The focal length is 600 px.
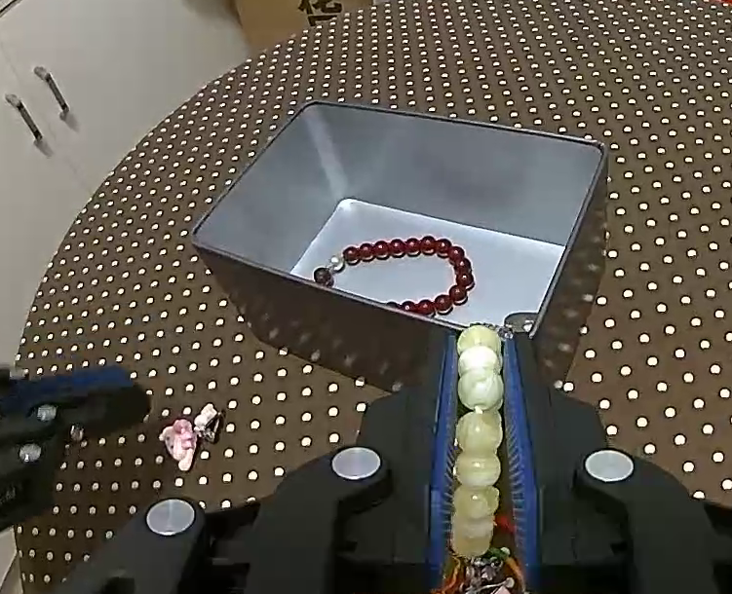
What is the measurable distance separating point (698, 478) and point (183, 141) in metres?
0.377

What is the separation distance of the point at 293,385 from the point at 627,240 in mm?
165

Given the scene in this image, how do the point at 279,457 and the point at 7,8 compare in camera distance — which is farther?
the point at 7,8

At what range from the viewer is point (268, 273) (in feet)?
0.694

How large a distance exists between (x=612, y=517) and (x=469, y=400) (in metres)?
0.046

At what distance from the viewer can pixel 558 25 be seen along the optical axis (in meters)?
0.381

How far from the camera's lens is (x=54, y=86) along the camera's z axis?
2.807 ft

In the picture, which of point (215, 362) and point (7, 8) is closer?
point (215, 362)

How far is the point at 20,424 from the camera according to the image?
17.4 cm

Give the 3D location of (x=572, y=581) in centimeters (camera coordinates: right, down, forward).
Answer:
(2.5, 3.8, 6.9)

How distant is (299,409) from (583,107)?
9.10 inches

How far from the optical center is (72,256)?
36.2cm

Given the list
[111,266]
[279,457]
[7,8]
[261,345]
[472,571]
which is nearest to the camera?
[472,571]

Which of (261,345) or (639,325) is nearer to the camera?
(639,325)

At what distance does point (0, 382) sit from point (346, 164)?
0.631 feet

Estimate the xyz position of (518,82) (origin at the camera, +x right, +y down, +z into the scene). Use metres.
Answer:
(0.094, -0.134, 0.351)

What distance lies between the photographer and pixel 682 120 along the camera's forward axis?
0.293 metres

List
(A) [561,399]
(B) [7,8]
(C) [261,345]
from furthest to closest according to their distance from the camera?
(B) [7,8] > (C) [261,345] > (A) [561,399]

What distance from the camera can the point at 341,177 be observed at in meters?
0.305

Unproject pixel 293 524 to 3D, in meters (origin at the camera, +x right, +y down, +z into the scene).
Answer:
(-0.010, 0.029, 0.074)

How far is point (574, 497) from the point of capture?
0.253ft

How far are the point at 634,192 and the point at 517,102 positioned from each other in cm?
10.2

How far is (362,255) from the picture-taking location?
29.0 cm
